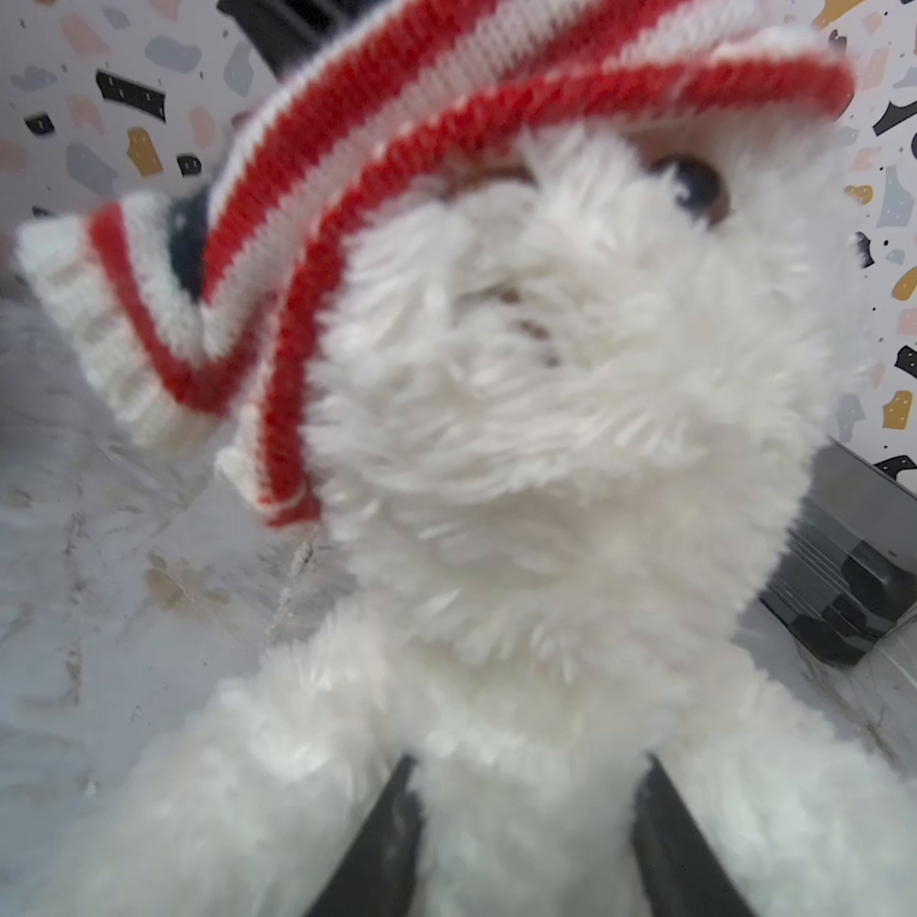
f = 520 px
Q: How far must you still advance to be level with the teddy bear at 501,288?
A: approximately 0.005 m
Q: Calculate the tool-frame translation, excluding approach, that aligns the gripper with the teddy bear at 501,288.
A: left 0.002 m and up 0.075 m
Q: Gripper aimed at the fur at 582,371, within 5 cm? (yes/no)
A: no
